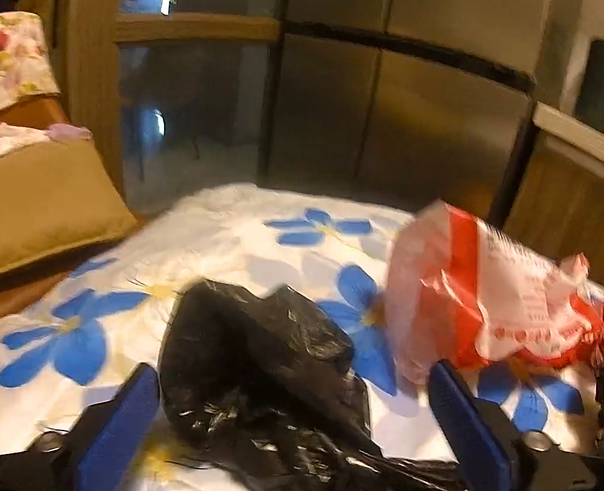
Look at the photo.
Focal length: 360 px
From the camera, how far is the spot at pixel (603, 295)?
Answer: It's about 33.9 centimetres away.
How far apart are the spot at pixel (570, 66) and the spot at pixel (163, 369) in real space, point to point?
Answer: About 148.5 centimetres apart.
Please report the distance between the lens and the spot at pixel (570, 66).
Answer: 92.9 centimetres or so.
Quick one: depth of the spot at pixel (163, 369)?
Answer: Approximately 10.7 centimetres.
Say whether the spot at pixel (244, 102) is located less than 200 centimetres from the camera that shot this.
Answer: yes
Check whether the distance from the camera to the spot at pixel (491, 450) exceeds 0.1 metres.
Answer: no
